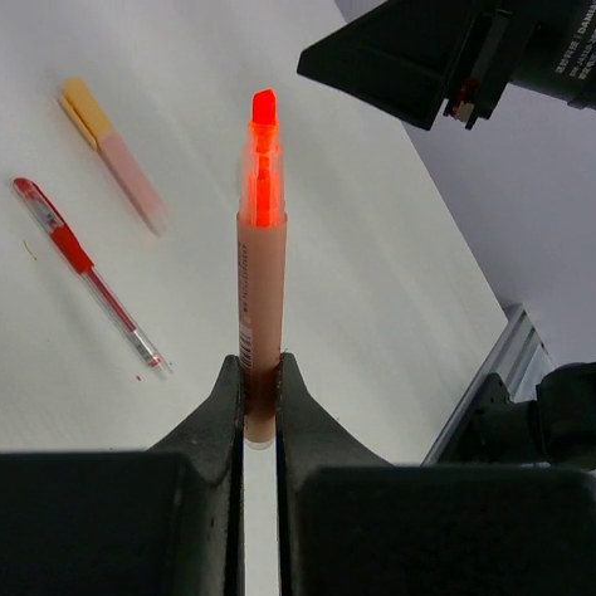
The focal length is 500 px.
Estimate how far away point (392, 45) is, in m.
0.234
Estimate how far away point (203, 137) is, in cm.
41.4
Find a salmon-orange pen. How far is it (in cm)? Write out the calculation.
Position in the image: (259, 289)
Edge pixels: (238, 267), (284, 267)
Apparent size = 284 - 238 = 46 px
True size: about 1.1 cm
Distance from the camera = focal length * true size / apparent size = 500 * 1.1 / 46 = 12.0 cm
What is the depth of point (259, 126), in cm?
9.3
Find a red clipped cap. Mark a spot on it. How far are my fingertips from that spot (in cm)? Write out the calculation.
Where the fingertips would meet: pixel (260, 366), depth: about 14.9 cm
Red clipped cap: pixel (39, 204), depth: about 29.3 cm
Forward = object depth - fingertip depth = 29.3 - 14.9 = 14.4 cm
Right of the fingertips: about -13.3 cm
Down from the fingertips: about -7.8 cm
Straight-line distance = sqrt(forward^2 + right^2 + down^2) = sqrt(14.4^2 + (-13.3)^2 + (-7.8)^2) = 21.1 cm
